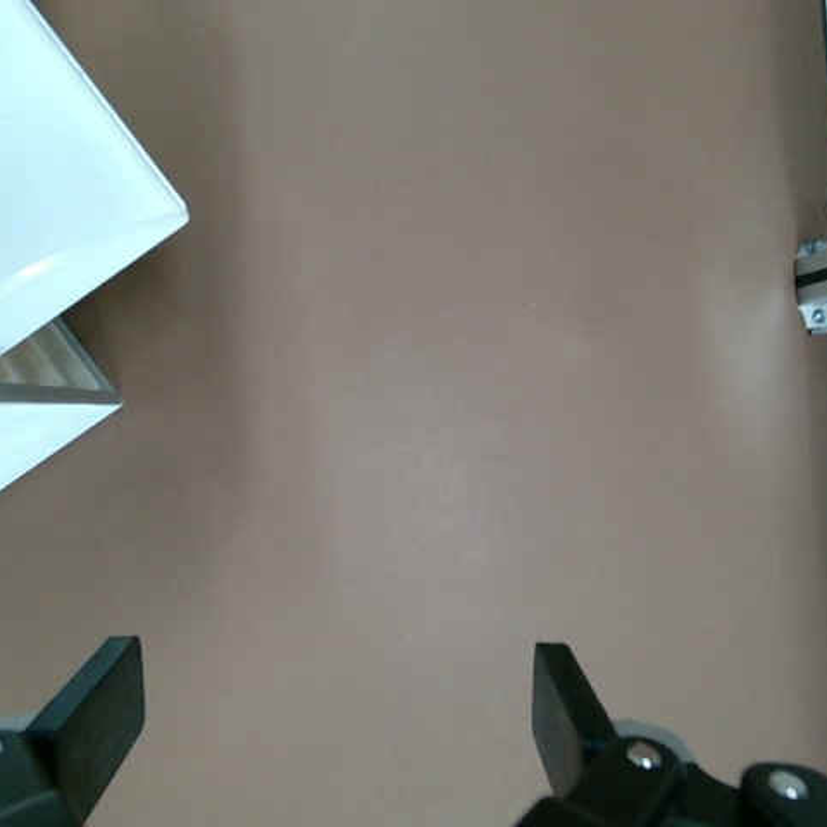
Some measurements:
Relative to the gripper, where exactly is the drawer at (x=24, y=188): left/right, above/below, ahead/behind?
164 millimeters left / 151 millimeters up / 177 millimeters forward
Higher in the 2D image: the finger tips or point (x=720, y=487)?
point (x=720, y=487)
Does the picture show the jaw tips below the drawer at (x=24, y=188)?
yes
